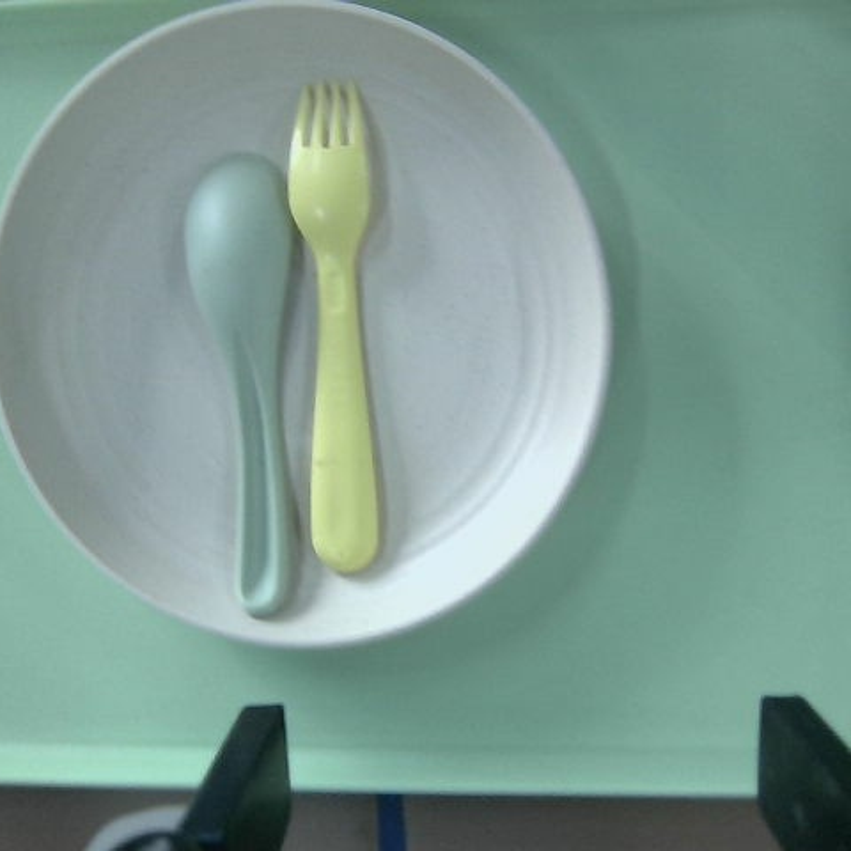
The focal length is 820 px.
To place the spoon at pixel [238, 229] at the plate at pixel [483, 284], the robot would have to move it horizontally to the right in the image.
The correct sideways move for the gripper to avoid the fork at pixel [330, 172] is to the right.
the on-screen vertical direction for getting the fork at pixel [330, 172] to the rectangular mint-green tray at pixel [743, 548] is down
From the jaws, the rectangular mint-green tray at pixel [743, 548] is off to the right as seen in the photo.
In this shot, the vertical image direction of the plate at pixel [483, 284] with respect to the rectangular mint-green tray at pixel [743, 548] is up.
